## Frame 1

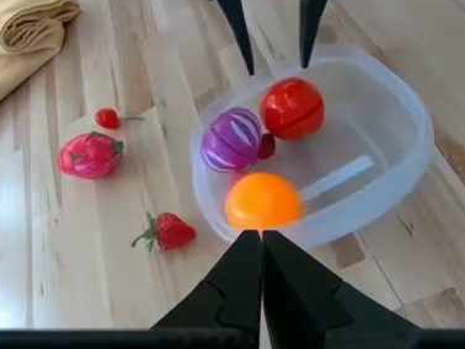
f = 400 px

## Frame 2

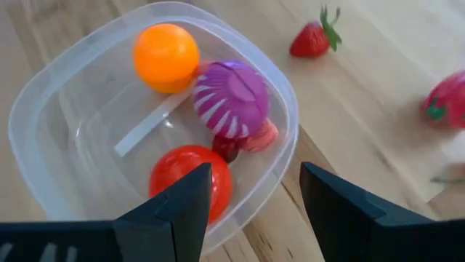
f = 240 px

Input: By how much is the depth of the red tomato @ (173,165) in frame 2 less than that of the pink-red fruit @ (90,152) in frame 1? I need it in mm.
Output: 251 millimetres
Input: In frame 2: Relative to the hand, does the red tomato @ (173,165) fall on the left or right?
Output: left
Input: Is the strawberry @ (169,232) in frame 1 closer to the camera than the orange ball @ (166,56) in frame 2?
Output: no
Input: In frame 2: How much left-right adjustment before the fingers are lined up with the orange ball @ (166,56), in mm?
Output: 61 millimetres left
